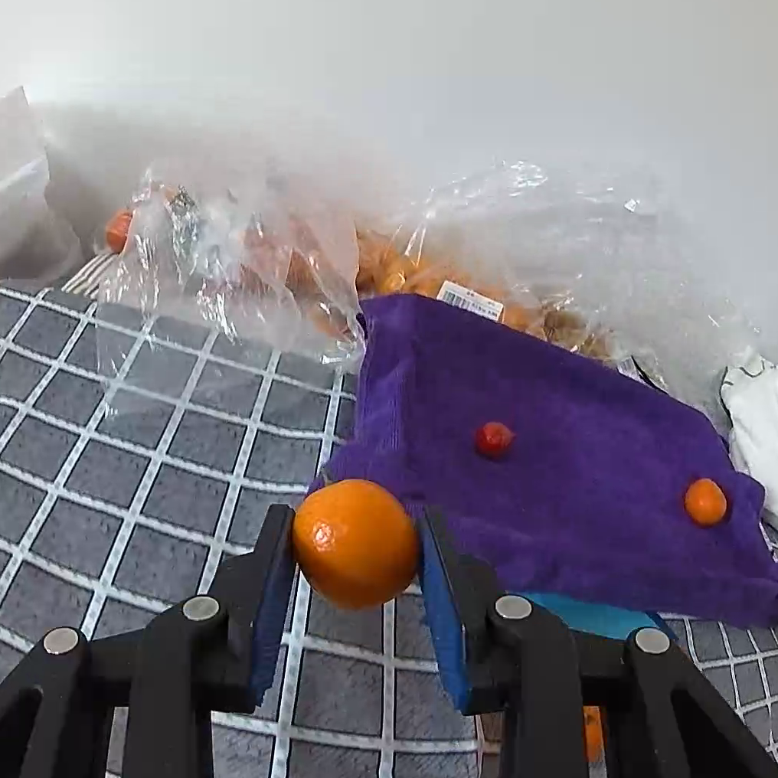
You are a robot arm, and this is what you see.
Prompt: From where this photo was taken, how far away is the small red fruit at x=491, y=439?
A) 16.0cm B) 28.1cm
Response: B

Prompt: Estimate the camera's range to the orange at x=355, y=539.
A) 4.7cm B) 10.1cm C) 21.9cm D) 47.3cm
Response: B

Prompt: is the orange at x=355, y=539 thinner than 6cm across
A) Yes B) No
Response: A

